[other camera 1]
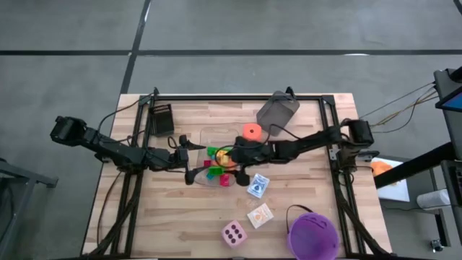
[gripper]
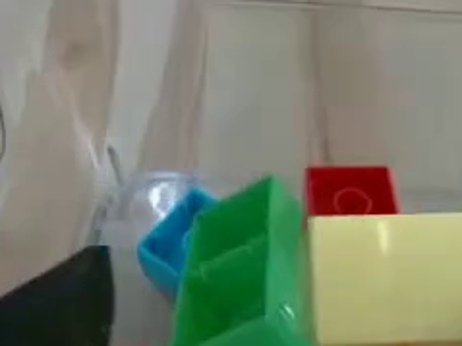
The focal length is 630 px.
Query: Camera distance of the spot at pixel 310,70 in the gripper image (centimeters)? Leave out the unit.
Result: 30.9
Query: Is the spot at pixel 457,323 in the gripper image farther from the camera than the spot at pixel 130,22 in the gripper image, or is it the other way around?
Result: spot at pixel 130,22 in the gripper image
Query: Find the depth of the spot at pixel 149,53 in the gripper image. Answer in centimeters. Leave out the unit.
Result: 31.7
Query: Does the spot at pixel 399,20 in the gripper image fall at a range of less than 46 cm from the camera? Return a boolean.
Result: true
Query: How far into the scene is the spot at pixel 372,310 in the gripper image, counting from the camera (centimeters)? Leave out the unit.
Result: 9.1
